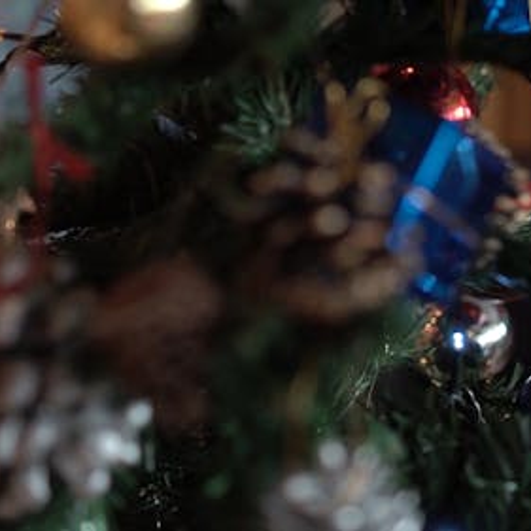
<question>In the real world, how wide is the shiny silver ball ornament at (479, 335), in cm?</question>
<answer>Somewhere near 3.6 cm.</answer>
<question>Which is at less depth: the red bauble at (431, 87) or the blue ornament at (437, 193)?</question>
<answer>The blue ornament is closest.</answer>
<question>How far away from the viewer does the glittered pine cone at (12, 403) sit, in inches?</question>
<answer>About 20.2 in from the camera.</answer>
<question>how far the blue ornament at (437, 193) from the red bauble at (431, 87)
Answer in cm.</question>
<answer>About 11.2 cm, straight-line.</answer>
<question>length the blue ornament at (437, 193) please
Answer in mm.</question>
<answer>I'd guess 67 mm.</answer>
